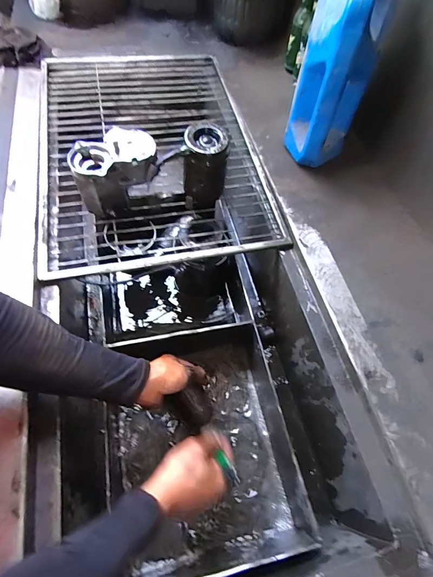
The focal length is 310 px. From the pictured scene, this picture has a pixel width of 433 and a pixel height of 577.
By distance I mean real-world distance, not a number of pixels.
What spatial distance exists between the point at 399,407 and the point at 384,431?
0.04 m

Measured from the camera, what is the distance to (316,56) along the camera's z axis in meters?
0.50

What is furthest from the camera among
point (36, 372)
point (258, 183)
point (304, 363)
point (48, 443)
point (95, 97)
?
point (95, 97)

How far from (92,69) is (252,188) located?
52.5cm

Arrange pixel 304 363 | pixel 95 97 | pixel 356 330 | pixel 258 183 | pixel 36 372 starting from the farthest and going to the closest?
pixel 95 97 → pixel 258 183 → pixel 304 363 → pixel 356 330 → pixel 36 372

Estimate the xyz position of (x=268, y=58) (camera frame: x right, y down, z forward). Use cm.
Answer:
(13.7, -60.9, 81.7)

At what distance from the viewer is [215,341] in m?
0.65

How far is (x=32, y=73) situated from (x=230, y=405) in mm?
879

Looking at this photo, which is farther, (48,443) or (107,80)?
(107,80)

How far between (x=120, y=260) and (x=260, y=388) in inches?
13.87

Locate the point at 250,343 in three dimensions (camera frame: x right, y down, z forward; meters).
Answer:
(0.068, 0.111, 0.625)

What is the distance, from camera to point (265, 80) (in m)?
0.81

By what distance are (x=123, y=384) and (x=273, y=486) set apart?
32.9 cm

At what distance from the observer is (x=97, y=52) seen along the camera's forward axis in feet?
2.66

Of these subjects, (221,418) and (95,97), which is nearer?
(221,418)

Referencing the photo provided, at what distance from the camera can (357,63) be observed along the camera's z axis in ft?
1.57

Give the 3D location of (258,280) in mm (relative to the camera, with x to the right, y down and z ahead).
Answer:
(107, -20, 789)

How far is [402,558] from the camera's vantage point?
368mm

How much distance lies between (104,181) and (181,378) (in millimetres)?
327

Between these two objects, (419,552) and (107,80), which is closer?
(419,552)

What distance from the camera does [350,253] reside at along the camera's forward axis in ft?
1.78

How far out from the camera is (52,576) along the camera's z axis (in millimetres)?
273

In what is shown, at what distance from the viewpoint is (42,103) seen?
26.44 inches
